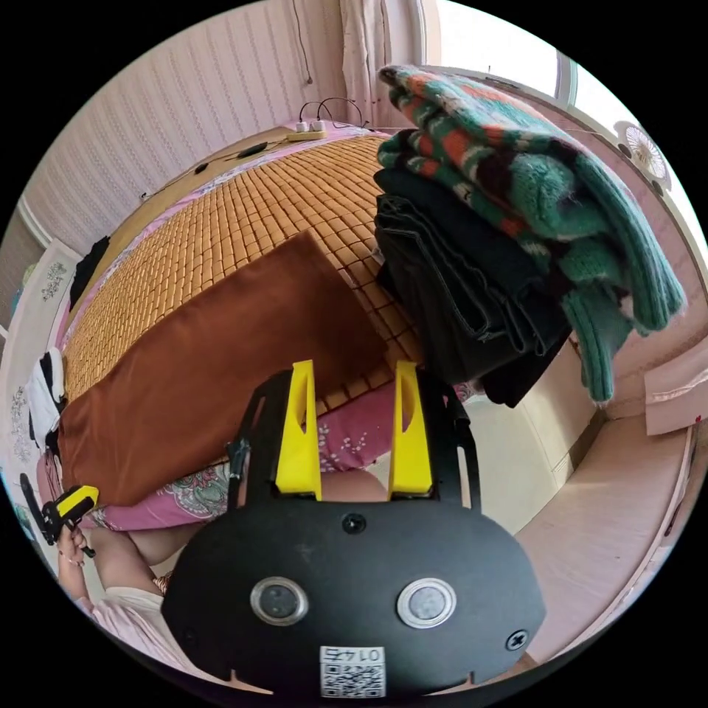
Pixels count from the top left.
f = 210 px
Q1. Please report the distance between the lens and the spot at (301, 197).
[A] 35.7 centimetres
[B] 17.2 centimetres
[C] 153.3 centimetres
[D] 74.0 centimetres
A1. A

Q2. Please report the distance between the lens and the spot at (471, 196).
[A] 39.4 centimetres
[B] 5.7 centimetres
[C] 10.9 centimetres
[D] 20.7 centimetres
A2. C

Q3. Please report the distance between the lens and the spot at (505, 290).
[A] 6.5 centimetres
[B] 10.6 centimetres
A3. B

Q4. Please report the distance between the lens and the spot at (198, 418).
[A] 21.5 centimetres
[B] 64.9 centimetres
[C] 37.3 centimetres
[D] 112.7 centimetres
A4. A

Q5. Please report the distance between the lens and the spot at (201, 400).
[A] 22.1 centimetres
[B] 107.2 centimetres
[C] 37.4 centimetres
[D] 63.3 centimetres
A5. A

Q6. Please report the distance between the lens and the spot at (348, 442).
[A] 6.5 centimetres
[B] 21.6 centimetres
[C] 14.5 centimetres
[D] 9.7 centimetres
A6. B

